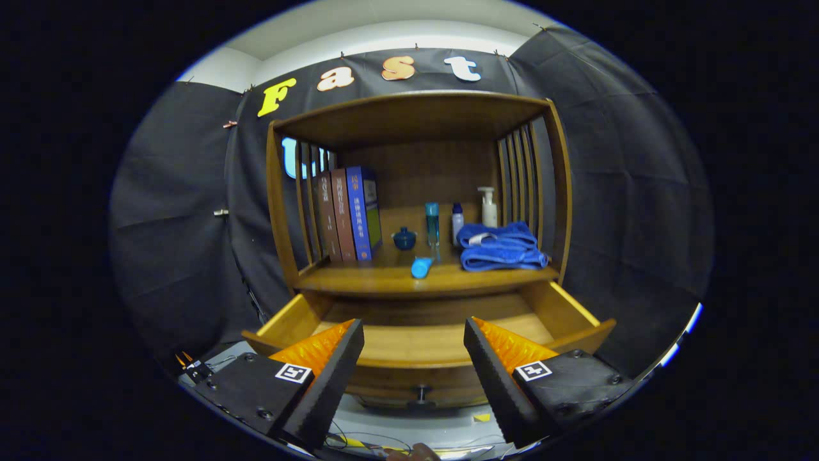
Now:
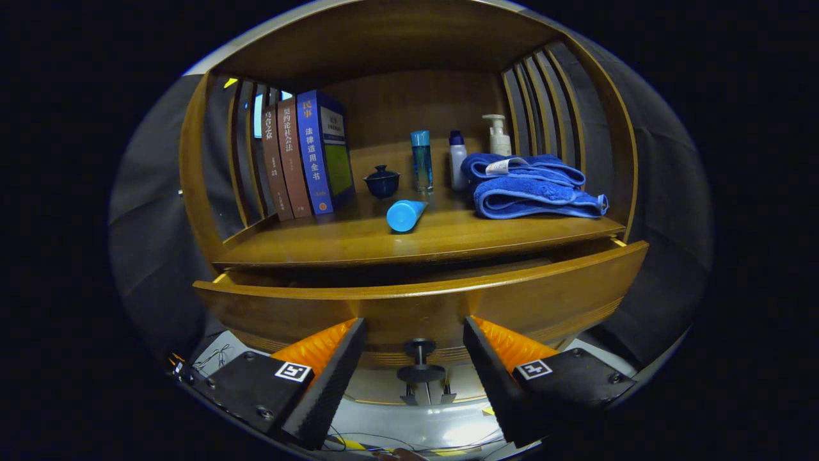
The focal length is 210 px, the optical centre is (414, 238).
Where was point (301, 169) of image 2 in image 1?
[350, 228]
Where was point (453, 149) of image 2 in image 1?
[454, 217]
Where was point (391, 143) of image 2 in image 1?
[410, 206]
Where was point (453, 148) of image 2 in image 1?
[454, 217]
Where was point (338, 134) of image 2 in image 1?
[373, 199]
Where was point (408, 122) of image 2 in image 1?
[423, 189]
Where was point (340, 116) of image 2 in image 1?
[373, 183]
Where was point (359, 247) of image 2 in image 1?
[396, 285]
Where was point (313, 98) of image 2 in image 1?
[359, 174]
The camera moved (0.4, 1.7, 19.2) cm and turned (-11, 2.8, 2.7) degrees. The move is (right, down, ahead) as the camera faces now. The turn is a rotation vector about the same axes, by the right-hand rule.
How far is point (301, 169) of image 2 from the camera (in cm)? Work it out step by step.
Same point in image 1: (350, 228)
Lens distortion: too large to triangulate
Depth ≈ 32.2 cm
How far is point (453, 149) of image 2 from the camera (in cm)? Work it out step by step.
Same point in image 1: (454, 217)
Lens distortion: too large to triangulate
Depth ≈ 37.9 cm
